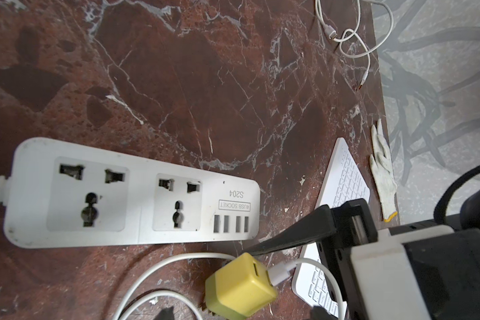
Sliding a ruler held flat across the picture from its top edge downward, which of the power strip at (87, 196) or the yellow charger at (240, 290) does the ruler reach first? the power strip
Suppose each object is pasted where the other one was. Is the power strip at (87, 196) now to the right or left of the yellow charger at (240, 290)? right
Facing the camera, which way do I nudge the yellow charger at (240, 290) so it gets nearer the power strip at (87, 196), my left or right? right
